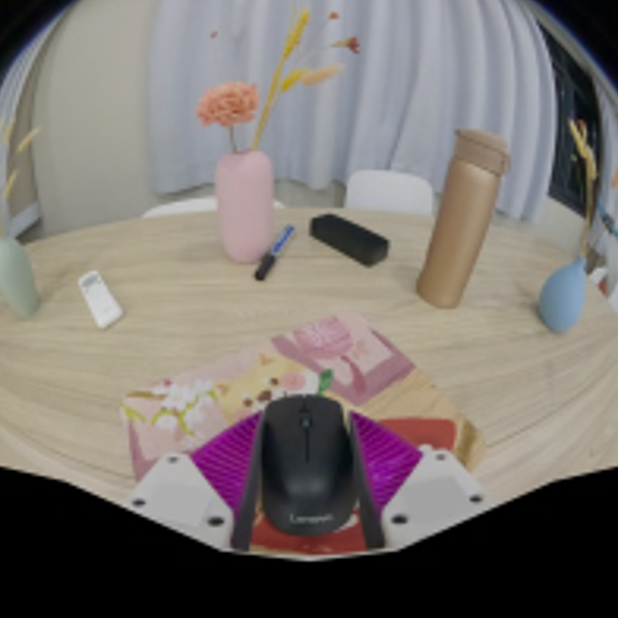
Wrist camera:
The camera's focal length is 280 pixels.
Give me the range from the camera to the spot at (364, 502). 8.3 cm
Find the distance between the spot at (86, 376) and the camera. 20.0 cm
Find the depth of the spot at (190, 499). 6.8 cm
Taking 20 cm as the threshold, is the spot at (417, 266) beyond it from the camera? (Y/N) Y
